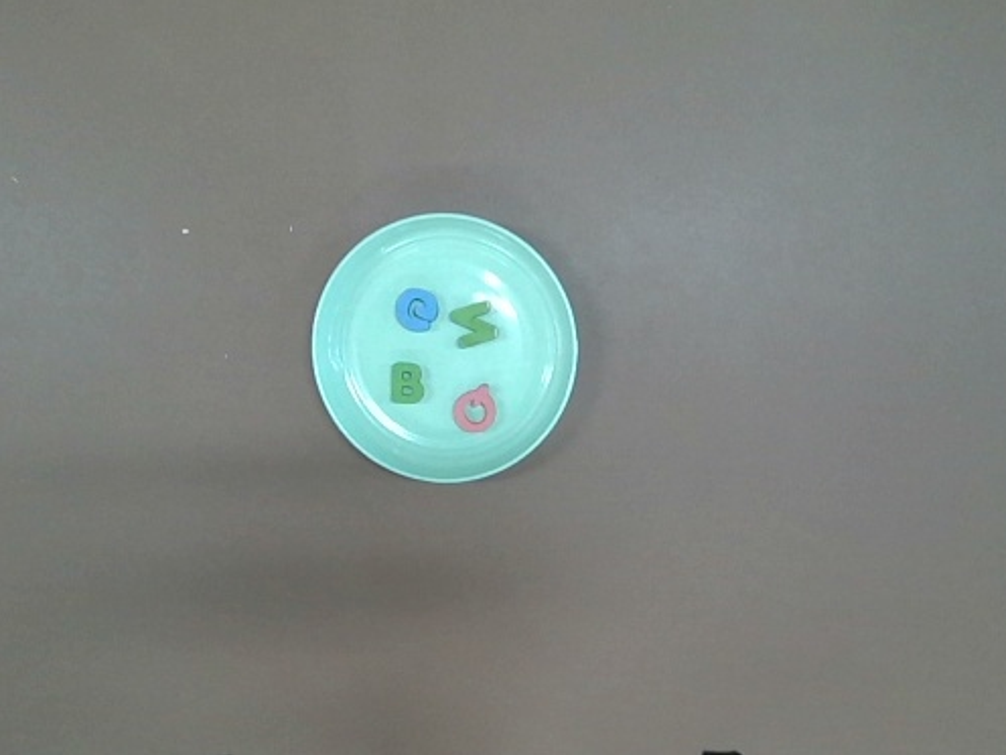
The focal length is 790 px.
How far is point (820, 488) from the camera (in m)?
0.62
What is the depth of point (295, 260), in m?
0.60
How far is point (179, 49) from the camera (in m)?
0.57
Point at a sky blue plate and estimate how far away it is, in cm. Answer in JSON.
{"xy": [443, 317], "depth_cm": 59.9}
